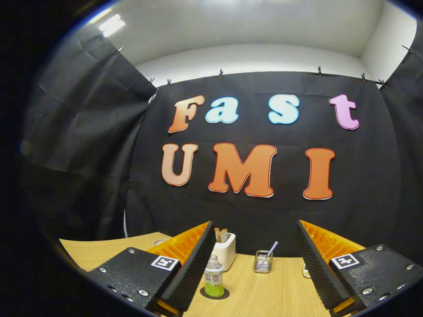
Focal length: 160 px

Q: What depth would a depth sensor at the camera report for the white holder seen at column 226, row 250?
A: roughly 504 mm
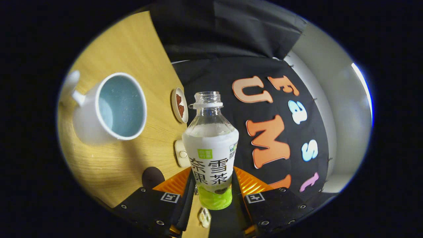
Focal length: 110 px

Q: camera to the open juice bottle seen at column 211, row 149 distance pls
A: roughly 85 mm
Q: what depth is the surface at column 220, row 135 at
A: roughly 86 mm
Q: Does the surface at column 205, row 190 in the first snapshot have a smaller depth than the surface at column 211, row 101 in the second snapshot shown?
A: no
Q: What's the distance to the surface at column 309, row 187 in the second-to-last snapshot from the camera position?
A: roughly 615 mm
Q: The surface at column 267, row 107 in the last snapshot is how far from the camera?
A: roughly 623 mm
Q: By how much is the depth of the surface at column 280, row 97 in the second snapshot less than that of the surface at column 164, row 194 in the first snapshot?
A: 308 mm
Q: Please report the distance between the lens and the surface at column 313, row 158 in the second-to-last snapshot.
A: roughly 639 mm
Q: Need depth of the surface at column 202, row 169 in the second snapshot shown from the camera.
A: roughly 97 mm
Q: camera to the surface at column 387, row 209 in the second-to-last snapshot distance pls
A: roughly 384 mm
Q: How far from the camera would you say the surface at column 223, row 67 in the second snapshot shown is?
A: roughly 711 mm
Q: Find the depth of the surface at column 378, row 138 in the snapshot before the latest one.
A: roughly 495 mm
